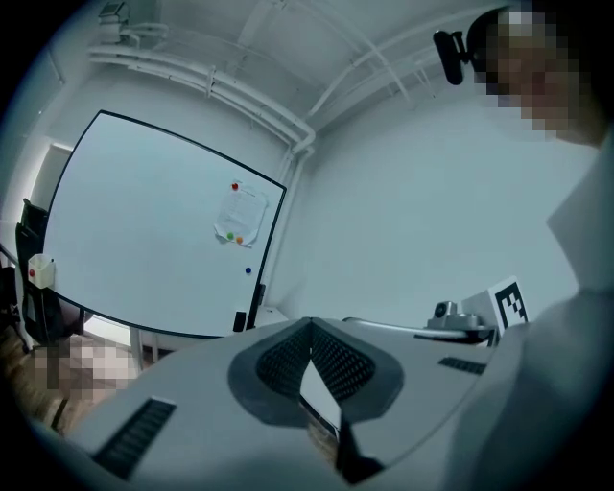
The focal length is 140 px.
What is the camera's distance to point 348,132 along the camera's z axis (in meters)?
1.659

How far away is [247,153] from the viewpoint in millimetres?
1484

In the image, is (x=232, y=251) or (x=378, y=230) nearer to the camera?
(x=232, y=251)

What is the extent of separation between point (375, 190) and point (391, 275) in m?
0.751

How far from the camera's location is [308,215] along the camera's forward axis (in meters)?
1.768

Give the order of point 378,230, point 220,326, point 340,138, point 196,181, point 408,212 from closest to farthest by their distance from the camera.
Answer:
point 196,181 < point 220,326 < point 408,212 < point 378,230 < point 340,138

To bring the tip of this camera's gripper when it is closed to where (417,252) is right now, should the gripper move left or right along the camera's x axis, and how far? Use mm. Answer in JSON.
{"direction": "right", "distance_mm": 711}

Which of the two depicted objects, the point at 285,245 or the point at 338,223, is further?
the point at 285,245

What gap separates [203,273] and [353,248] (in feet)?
3.488

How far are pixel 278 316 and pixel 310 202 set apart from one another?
1.401 meters

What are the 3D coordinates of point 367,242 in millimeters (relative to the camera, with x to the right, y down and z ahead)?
(479, -33, 1109)

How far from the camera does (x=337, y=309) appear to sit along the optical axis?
1.132 meters

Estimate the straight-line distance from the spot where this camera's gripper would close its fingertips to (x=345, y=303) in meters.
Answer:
1.107

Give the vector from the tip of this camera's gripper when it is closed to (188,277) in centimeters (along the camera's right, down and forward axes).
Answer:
(-53.3, 8.5, 41.4)

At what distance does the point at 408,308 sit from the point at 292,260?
1.299 meters

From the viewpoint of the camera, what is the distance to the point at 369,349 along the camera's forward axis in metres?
0.062

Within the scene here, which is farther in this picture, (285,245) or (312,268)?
(285,245)

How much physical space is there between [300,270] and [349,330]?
151.0cm

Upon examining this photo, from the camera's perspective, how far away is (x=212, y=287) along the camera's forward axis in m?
0.592

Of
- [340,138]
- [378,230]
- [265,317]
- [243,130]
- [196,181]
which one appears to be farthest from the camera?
[340,138]

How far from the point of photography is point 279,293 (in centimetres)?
172.1

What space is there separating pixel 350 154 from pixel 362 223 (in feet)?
3.133

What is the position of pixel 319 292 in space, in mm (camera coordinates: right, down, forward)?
(111, 438, 1311)

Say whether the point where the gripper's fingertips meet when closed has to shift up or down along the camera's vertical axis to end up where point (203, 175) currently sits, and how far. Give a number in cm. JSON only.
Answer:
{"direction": "up", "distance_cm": 38.0}

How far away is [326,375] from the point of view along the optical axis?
81mm

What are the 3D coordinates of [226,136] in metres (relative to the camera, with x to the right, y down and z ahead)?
(-0.934, -1.265, 1.303)

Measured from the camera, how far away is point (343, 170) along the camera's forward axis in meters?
1.532
